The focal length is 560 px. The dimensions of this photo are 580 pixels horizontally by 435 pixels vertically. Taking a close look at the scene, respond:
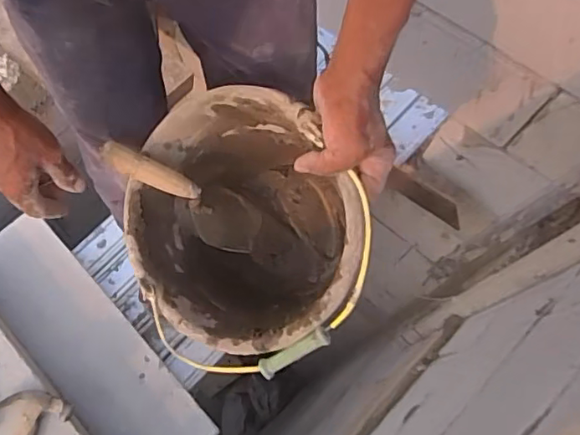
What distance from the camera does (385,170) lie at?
0.56 m

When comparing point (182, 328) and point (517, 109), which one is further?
point (517, 109)

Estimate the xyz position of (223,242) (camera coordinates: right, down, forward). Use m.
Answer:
(-0.089, 0.031, 0.719)

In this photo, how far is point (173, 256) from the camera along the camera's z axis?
68.9 cm

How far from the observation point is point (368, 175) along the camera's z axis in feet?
1.85

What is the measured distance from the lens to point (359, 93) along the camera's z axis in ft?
1.69

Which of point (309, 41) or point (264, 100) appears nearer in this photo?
point (264, 100)

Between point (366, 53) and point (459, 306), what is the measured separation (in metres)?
0.82

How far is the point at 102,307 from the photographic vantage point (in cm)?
107.5

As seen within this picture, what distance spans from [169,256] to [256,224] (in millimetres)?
130

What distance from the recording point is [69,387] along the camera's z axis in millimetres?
978

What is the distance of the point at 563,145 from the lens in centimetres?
101.0

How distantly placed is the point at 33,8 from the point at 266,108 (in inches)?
10.39

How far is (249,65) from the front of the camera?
2.254 feet

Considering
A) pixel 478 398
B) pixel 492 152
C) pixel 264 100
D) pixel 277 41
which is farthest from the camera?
pixel 492 152

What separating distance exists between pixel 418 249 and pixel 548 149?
61.4cm

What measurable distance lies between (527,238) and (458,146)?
0.789ft

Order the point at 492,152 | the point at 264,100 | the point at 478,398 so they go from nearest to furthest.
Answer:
the point at 264,100, the point at 478,398, the point at 492,152

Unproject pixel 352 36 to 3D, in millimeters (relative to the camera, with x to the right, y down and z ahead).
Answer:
(51, -158, 497)

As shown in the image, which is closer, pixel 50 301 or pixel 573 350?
pixel 573 350

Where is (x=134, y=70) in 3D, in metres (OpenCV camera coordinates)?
(-0.182, -0.172, 0.623)

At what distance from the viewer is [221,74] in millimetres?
698

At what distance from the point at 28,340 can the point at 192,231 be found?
49.3 centimetres
